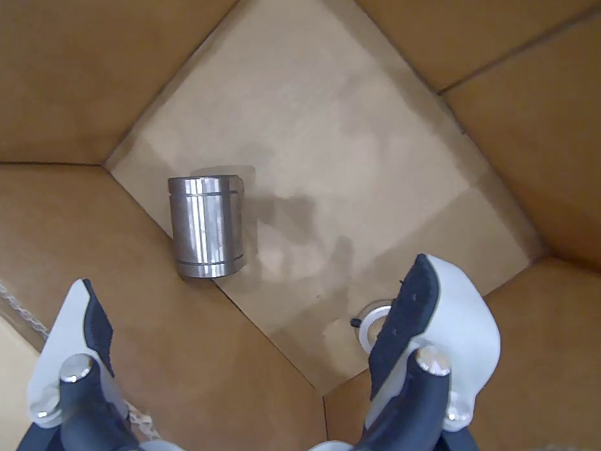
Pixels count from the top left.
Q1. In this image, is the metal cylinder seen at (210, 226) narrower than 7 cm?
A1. yes

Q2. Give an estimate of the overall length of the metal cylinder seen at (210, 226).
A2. 7.3 cm

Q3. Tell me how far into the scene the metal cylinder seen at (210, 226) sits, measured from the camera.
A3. 21.1 cm

